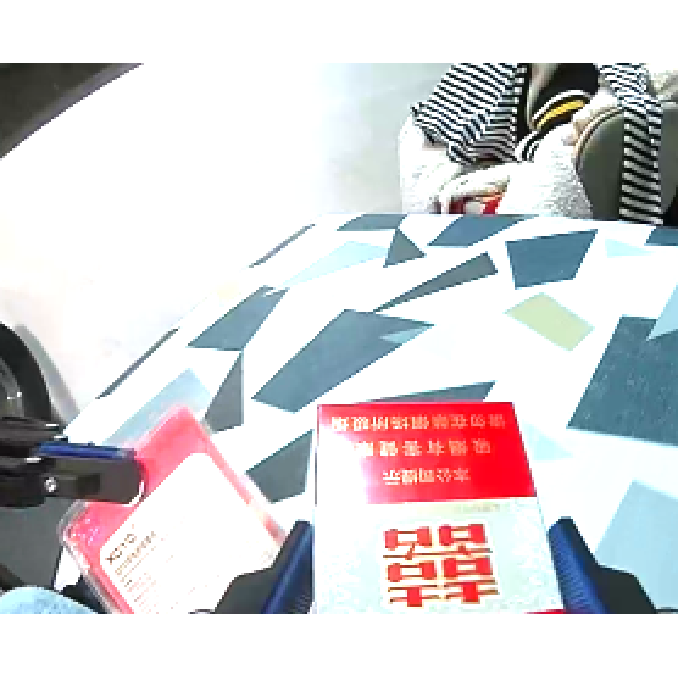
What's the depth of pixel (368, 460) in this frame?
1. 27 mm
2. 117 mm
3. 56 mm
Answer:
2
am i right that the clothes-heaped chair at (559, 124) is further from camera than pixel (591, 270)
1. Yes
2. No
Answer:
1
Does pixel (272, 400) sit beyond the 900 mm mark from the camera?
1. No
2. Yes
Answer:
1
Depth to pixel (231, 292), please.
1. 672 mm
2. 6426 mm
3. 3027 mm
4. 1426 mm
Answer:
1
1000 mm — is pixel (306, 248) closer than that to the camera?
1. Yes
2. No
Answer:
1
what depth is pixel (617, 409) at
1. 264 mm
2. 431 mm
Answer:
1
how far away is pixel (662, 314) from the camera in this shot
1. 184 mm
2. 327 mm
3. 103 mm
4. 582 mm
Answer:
2
